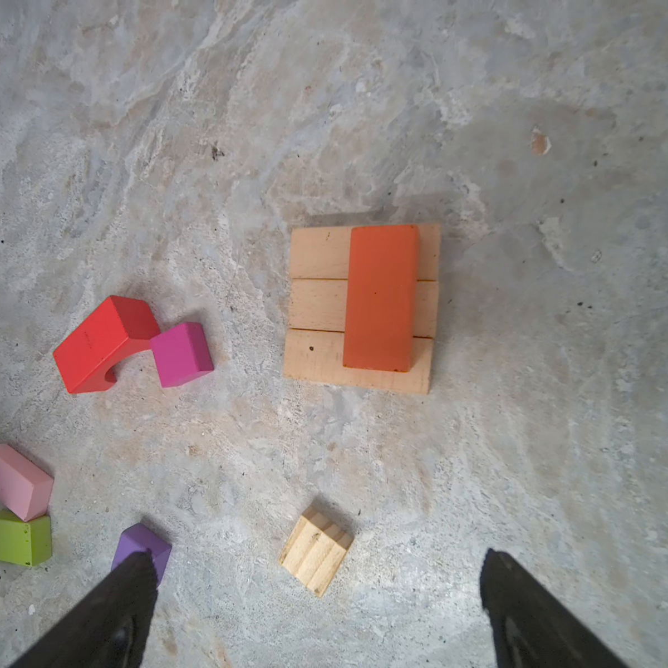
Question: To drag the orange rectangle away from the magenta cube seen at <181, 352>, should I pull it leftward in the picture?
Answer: no

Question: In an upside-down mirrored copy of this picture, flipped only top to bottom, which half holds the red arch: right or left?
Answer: left

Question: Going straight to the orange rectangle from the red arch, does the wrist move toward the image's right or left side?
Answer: right

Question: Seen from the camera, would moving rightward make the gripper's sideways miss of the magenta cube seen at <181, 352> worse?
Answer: yes

